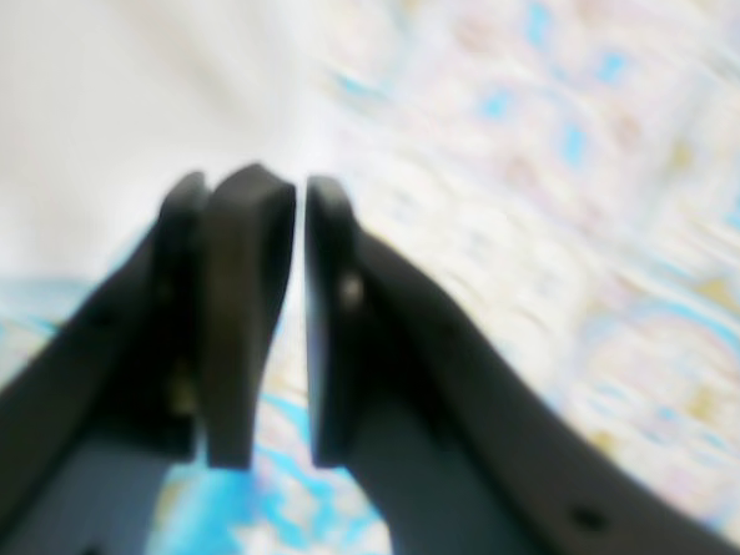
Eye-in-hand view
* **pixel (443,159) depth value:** 22.8 cm
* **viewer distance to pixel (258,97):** 20.7 cm
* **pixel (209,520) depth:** 21.3 cm
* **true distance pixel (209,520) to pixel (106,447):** 15.7 cm
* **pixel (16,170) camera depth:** 18.7 cm
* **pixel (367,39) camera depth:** 21.7 cm
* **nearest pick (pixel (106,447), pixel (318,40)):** Pixel (106,447)
